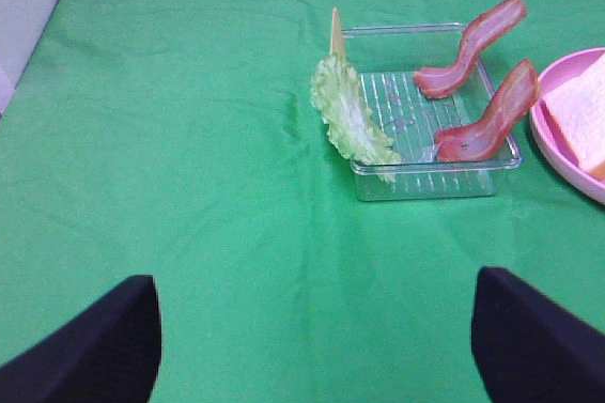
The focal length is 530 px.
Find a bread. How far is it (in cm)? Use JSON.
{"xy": [604, 111], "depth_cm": 47.7}
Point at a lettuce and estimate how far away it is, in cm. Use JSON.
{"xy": [354, 134], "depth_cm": 42.4}
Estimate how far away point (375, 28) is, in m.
0.534
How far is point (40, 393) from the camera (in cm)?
7.3
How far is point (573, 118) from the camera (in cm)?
48.3
